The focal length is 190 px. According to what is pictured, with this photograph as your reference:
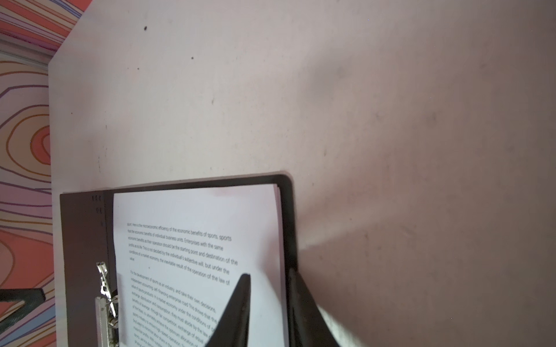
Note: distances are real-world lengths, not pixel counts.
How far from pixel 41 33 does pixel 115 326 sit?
20.95 inches

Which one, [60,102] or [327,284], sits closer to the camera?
[327,284]

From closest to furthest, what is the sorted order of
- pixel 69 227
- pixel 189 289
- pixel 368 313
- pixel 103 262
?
1. pixel 368 313
2. pixel 189 289
3. pixel 103 262
4. pixel 69 227

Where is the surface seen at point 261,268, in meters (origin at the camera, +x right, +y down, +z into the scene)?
(-0.003, 0.049, 0.107)

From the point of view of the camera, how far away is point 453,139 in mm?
64

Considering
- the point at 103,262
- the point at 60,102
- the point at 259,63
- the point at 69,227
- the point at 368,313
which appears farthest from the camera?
the point at 60,102

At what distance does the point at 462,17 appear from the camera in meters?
0.063

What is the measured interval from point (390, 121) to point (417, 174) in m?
0.021

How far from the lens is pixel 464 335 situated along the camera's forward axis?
0.064 m

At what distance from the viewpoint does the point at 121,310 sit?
8.41 inches

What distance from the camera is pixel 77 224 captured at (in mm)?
309

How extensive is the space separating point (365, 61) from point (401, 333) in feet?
0.326

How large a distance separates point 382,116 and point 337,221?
44mm

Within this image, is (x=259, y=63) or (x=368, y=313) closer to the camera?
(x=368, y=313)

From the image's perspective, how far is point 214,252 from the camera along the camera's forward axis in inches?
5.02

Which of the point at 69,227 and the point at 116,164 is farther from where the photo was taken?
the point at 69,227

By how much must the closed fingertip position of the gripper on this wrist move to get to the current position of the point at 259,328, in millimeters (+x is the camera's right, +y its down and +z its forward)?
(-4, 31, 14)

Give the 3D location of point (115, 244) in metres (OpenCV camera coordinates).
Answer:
(-0.171, 0.076, 0.220)

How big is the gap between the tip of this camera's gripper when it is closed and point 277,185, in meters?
0.045

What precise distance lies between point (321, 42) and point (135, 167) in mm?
194

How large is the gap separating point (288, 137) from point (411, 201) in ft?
0.186

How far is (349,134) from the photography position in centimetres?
8.3

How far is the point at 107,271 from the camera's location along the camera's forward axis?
23.6 cm

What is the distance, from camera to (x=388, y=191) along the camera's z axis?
7.5 cm

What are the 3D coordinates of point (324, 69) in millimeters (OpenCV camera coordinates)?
(26, -44, 88)

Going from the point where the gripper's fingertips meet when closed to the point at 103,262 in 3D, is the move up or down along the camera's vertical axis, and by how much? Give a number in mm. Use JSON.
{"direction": "down", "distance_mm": 55}

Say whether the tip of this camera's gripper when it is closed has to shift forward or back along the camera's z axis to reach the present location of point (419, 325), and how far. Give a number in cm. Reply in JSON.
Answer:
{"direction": "back", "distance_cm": 2.4}
